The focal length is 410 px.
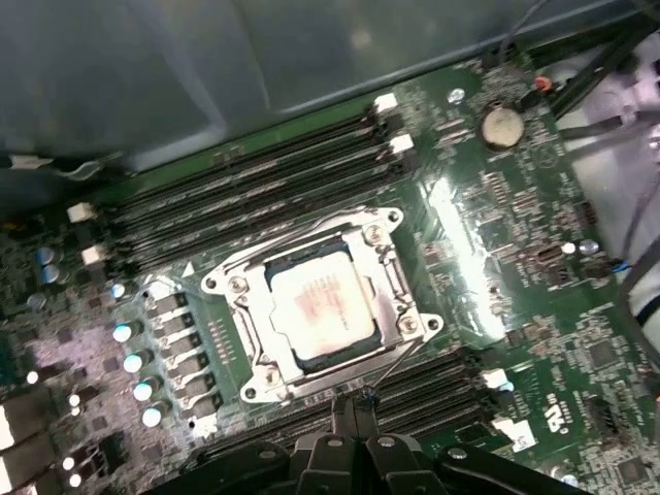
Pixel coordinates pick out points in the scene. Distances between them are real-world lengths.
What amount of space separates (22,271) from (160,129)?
0.336 ft

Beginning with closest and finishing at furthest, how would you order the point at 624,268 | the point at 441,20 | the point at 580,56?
1. the point at 441,20
2. the point at 624,268
3. the point at 580,56

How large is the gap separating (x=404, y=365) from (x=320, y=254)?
68 mm

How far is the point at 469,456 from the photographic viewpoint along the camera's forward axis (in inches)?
3.95

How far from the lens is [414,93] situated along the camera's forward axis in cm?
20.8

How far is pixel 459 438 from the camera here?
0.19 metres

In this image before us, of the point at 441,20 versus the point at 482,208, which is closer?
the point at 441,20

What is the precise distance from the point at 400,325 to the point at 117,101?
5.92 inches

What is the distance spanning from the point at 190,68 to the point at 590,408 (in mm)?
234

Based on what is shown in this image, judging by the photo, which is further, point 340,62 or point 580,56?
point 580,56

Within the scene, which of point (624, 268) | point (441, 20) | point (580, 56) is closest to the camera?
point (441, 20)

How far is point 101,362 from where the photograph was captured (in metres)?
0.20

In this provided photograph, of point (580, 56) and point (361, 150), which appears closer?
point (361, 150)

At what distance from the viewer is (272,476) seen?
0.314ft

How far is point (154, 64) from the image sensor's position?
0.426 feet

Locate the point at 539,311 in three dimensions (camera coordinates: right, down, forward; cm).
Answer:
(10.6, 3.0, 20.4)

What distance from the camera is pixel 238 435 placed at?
195 millimetres

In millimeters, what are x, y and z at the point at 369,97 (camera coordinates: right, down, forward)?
(21, -79, 206)

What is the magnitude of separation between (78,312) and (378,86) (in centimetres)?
18.6

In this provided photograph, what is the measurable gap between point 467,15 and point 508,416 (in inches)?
6.89

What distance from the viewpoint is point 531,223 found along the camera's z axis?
20.6 centimetres

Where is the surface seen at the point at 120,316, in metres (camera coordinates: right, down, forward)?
(-0.102, 0.031, 0.199)

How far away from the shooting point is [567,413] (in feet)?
0.66
